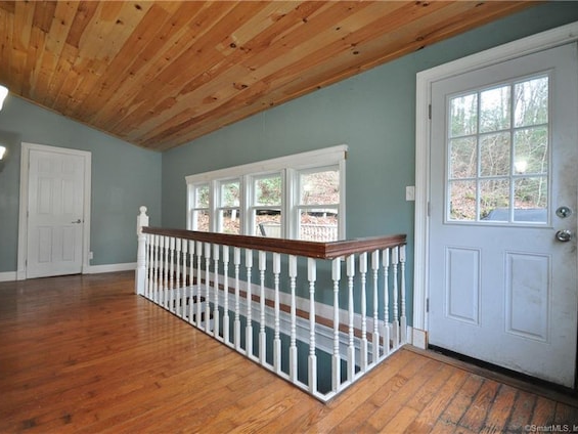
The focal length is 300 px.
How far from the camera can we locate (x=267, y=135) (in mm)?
3556

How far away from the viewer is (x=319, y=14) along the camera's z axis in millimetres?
1973

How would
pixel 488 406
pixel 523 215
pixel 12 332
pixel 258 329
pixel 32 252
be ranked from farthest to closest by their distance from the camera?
pixel 32 252 > pixel 258 329 > pixel 12 332 > pixel 523 215 > pixel 488 406

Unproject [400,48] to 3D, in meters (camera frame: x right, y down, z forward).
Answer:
(0.86, -1.31, 2.32)

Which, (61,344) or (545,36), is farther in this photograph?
(61,344)

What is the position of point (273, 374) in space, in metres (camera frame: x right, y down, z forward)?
(-0.10, 0.97, 1.84)

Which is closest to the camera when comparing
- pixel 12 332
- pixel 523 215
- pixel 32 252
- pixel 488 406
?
pixel 488 406

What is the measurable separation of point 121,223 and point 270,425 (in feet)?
15.8

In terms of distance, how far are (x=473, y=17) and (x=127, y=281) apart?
15.5ft

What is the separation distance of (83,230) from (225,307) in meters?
3.76

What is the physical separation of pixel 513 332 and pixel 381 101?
1.91 m

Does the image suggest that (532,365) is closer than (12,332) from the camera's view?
Yes

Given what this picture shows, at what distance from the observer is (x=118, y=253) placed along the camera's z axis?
202 inches

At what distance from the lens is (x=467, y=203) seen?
2.10 m

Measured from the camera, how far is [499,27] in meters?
1.95

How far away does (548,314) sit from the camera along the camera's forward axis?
70.1 inches

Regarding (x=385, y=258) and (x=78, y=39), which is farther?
(x=78, y=39)

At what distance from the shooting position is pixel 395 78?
2444 millimetres

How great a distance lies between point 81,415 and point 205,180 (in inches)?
135

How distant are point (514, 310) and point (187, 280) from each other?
3.54 meters

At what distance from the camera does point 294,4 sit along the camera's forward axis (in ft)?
6.25

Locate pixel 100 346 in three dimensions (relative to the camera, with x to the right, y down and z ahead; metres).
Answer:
(-1.36, 0.93, 2.13)

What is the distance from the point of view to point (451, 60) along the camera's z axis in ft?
7.07
